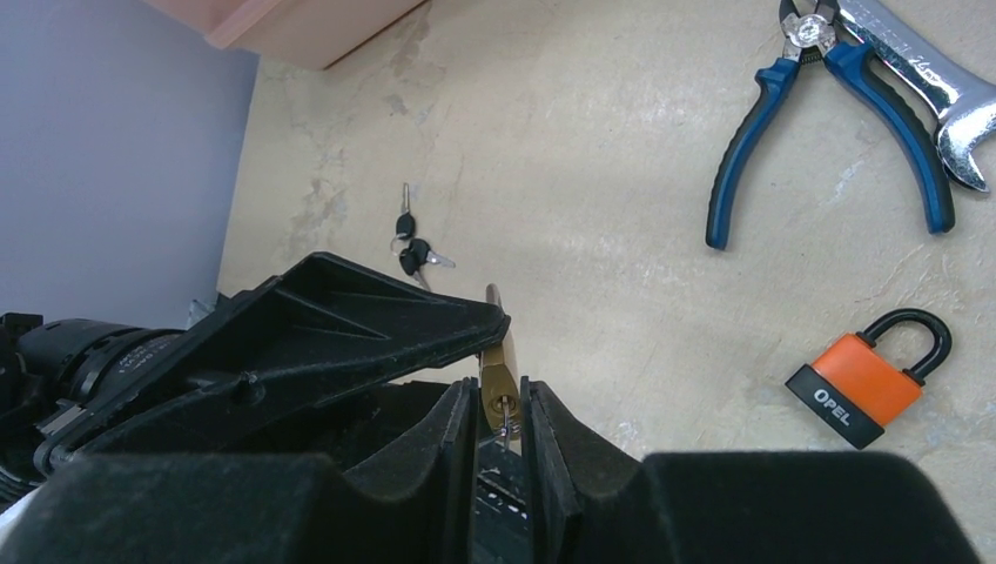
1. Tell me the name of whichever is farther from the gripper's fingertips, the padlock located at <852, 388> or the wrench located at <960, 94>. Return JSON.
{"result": "wrench"}
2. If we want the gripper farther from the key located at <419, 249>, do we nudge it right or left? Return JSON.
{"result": "right"}
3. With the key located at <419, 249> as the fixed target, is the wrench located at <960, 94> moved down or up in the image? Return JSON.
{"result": "down"}
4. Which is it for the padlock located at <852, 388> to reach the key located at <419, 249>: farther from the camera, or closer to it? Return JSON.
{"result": "farther"}
